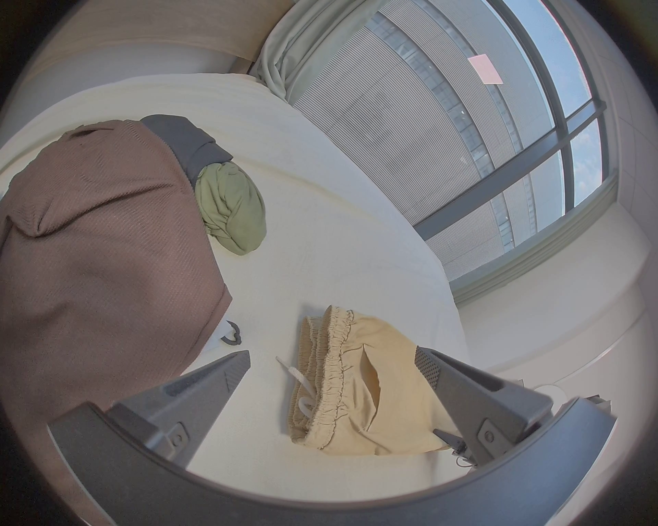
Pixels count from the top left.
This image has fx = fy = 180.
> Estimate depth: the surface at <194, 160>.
approximately 0.161 meters
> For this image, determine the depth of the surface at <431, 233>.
approximately 1.264 meters
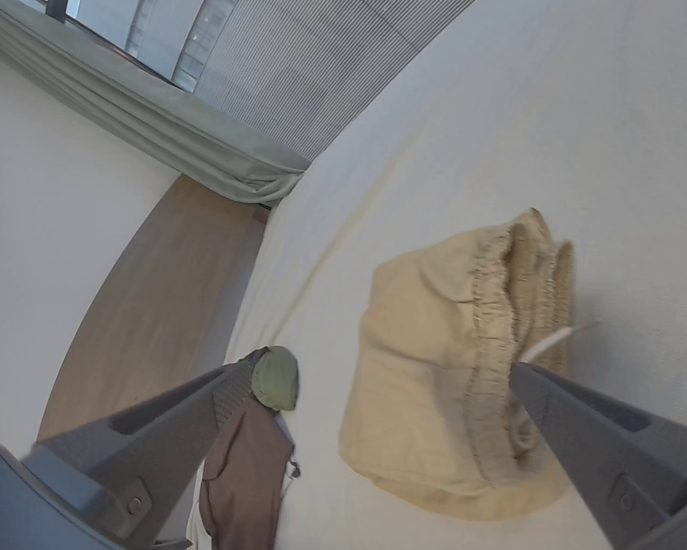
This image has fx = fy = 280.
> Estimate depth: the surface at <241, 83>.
approximately 0.977 meters
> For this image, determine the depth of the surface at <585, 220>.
approximately 0.175 meters
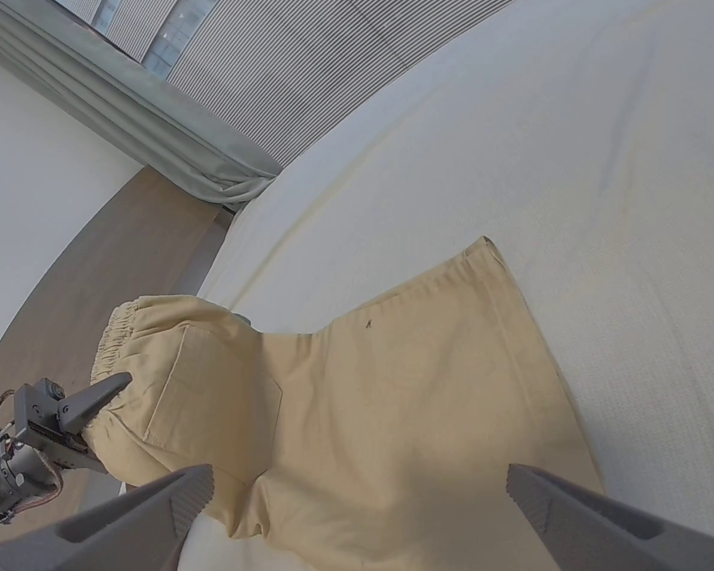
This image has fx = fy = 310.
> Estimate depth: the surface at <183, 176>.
approximately 1.157 meters
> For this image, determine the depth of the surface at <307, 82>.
approximately 1.107 meters
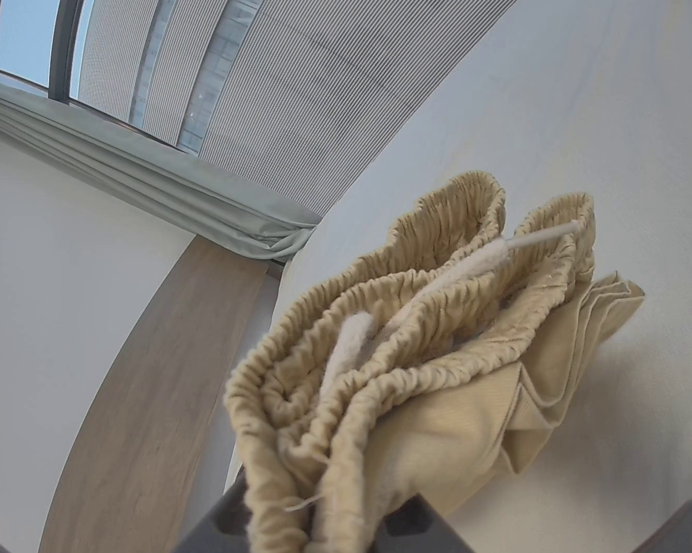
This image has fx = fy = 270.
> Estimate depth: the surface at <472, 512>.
approximately 0.158 meters
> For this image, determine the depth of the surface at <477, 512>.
approximately 0.155 meters
